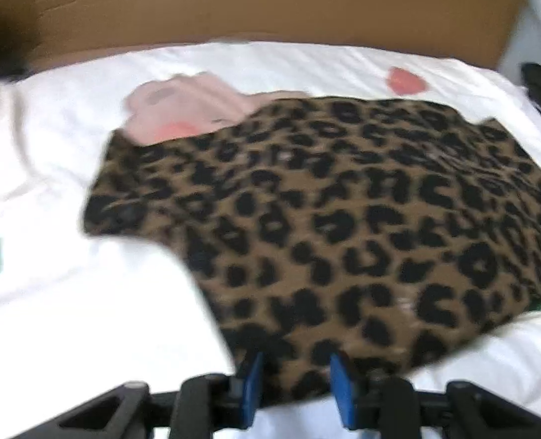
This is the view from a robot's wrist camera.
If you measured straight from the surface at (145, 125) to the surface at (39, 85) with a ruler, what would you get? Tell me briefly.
Close to 7.9 inches.
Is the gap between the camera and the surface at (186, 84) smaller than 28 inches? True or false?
true
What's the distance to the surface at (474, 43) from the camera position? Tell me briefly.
Estimated at 17.8 inches.
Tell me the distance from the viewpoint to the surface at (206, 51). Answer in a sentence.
I'd estimate 16.5 inches.
